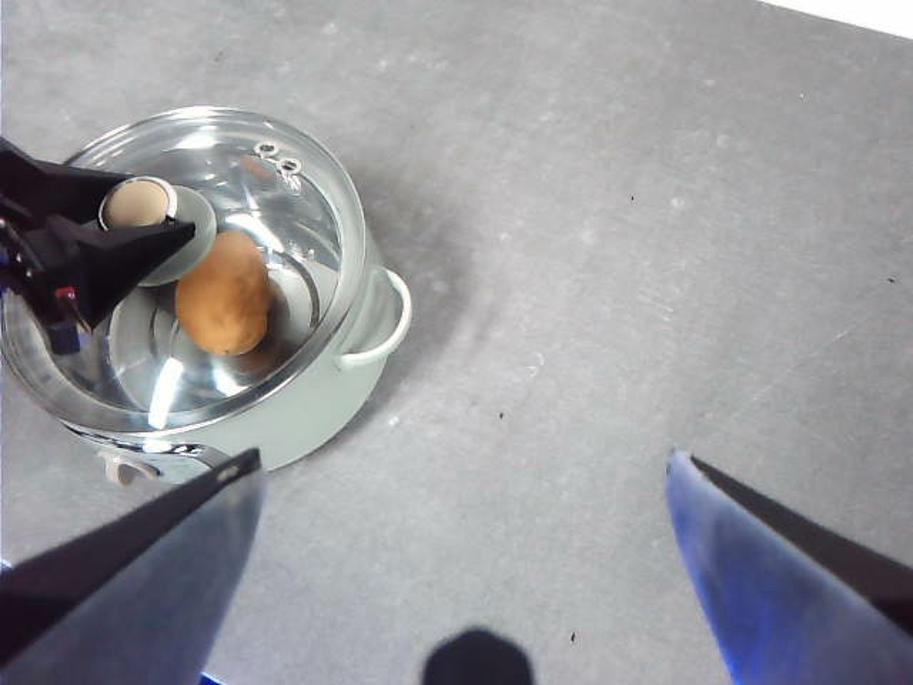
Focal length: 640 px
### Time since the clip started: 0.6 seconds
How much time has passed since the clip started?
0.6 seconds

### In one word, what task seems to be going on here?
Cooking

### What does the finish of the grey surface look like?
Mottled, with small dark specks

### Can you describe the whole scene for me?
A light-coloured pot with a see-through lid stands on a grey surface, with a rounded orange-brown item visible inside it. A black gripper is at the knob of the lid. Two more gripper fingers reach in from the bottom corners of the view, and the rest of the surface is mostly empty.

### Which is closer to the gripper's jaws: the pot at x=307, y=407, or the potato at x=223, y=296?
the pot

